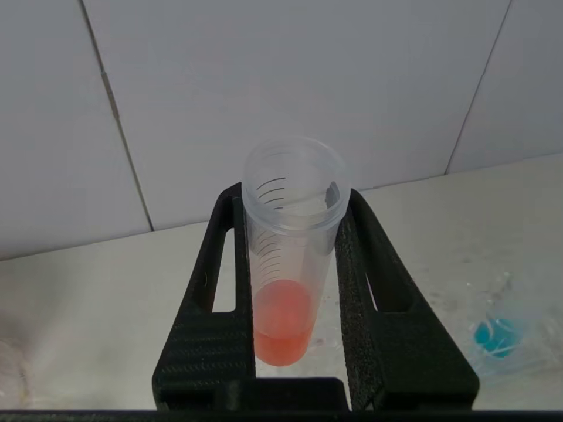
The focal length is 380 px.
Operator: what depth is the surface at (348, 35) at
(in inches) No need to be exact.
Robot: 14 in.
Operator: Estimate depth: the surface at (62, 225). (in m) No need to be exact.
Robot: 0.41 m.
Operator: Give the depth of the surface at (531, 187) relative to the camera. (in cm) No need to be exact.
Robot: 52 cm.
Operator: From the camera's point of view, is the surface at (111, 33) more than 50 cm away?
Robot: No.
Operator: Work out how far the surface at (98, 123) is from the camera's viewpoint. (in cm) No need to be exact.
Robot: 35 cm.
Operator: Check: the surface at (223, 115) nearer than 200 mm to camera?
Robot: No.
